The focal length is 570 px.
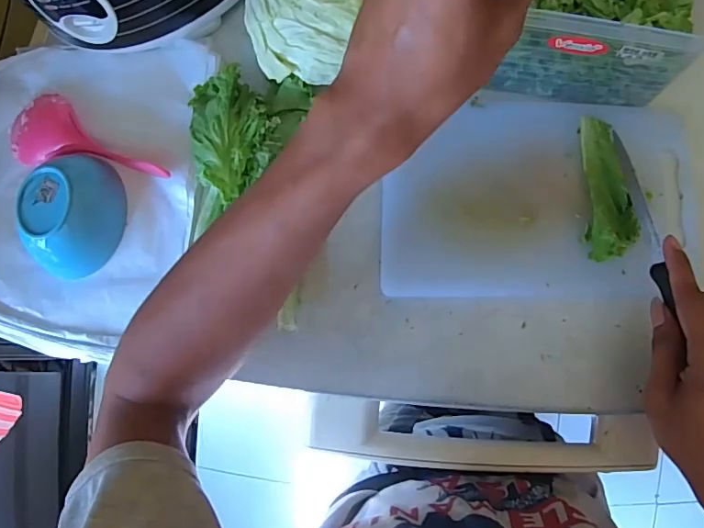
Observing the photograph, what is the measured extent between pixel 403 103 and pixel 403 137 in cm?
1.6

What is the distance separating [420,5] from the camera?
0.692 feet

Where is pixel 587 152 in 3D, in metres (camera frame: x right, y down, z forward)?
(0.172, -0.081, 0.385)

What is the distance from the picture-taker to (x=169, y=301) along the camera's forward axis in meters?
0.301

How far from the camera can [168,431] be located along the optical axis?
30.8 cm

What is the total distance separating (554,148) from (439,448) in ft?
0.792

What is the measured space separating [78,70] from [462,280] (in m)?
0.389

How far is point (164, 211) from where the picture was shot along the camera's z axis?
1.396 ft

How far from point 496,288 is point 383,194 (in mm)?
104

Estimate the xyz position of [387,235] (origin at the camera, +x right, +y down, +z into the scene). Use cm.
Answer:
(2.5, -2.0, 40.1)

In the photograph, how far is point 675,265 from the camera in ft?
1.017

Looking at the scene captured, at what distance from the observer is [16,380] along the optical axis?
60.04 inches

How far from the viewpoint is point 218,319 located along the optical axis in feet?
0.928

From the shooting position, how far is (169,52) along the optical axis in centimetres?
43.4

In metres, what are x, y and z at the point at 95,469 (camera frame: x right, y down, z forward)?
(-0.138, 0.110, 0.265)

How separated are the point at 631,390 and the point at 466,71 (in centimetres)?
27.7

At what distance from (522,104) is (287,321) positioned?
0.771 ft

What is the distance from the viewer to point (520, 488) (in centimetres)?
37.5
